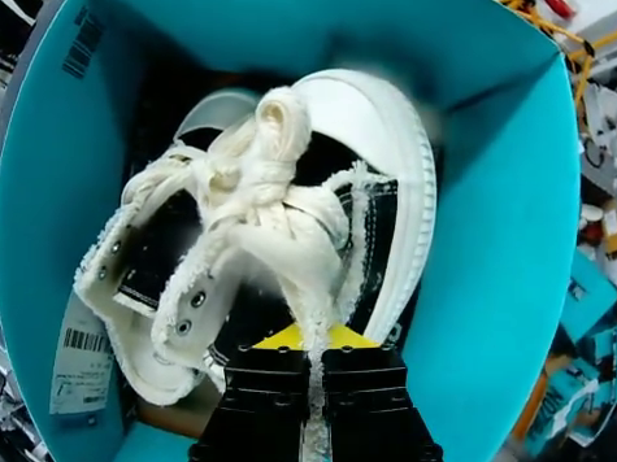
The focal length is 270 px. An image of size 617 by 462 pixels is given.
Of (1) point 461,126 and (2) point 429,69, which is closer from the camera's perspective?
(2) point 429,69

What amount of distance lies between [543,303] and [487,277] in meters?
0.05

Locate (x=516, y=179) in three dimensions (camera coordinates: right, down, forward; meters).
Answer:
(0.124, -0.030, 0.129)

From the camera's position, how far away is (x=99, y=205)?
0.500 ft

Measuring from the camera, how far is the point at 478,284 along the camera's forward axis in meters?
0.15

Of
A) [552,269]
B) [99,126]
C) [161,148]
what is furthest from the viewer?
[161,148]

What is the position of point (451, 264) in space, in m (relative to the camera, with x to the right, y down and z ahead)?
(0.102, 0.024, 0.179)

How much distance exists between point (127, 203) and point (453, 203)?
0.22 metres

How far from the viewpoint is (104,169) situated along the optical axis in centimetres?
15.2

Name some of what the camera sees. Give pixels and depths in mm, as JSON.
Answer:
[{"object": "shoe", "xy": [290, 200], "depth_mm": 101}, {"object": "teal box walls", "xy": [500, 213], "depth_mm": 139}]

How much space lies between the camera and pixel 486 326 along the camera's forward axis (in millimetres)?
134

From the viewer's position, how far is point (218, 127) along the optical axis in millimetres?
163

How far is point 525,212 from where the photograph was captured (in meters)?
0.12

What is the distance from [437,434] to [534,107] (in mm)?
226

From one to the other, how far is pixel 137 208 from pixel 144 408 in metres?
0.25

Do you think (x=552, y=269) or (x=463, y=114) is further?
(x=463, y=114)

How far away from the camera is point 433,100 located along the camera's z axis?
0.650 feet

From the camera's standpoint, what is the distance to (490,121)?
0.502 ft
